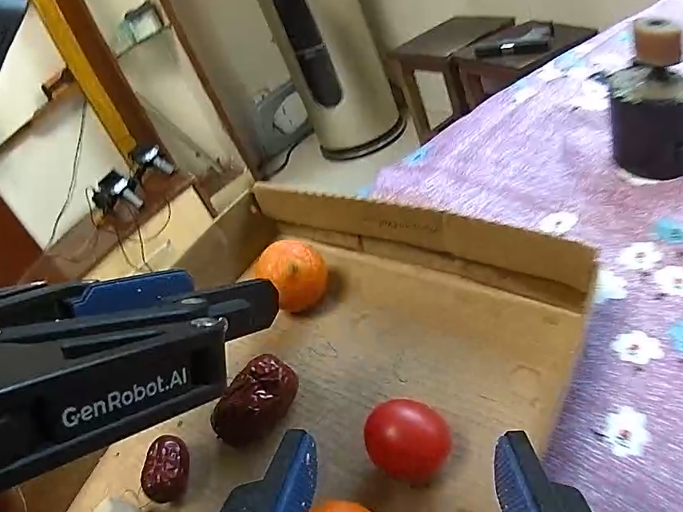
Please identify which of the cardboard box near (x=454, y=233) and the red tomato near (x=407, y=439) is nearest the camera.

It looks like the red tomato is nearer.

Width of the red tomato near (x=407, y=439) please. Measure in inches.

roughly 1.3 inches

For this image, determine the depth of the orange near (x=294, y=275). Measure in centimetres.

It's about 24.3 centimetres away.

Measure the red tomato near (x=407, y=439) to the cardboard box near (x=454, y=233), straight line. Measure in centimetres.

roughly 10.2 centimetres

